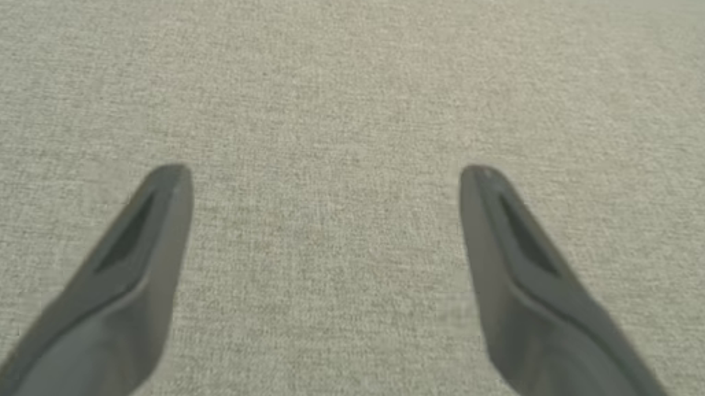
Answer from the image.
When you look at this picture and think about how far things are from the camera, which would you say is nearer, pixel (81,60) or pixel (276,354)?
Pixel (276,354)

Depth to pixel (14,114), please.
24.2 centimeters

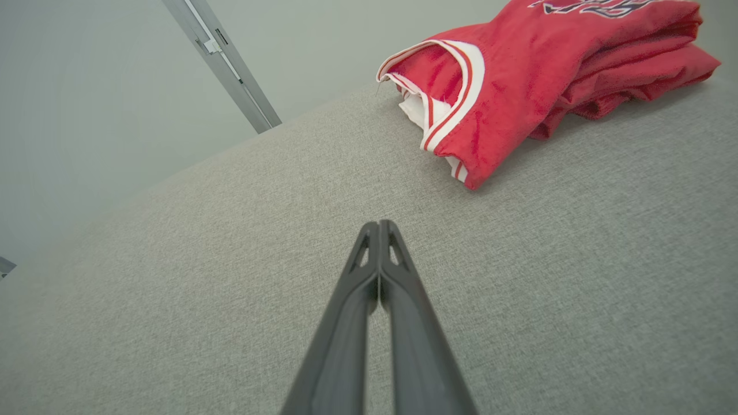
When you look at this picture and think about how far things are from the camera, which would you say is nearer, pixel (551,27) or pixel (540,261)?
Pixel (540,261)

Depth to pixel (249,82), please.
69.3 centimeters

